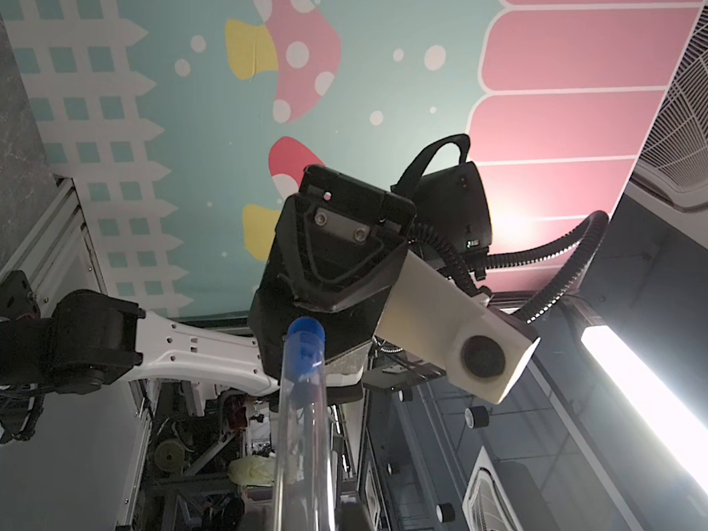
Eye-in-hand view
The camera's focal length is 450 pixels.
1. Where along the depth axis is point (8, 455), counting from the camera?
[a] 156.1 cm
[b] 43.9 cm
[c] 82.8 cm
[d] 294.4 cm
[b] 43.9 cm
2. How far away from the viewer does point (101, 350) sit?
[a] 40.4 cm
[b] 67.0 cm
[a] 40.4 cm
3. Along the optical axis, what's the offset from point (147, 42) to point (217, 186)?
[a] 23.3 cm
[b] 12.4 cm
[b] 12.4 cm
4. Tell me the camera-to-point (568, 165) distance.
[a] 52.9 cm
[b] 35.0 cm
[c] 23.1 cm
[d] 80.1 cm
[d] 80.1 cm
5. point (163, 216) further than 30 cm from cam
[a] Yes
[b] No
[a] Yes
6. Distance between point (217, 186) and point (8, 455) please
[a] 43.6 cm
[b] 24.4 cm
[a] 43.6 cm
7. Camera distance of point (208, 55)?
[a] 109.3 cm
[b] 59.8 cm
[b] 59.8 cm
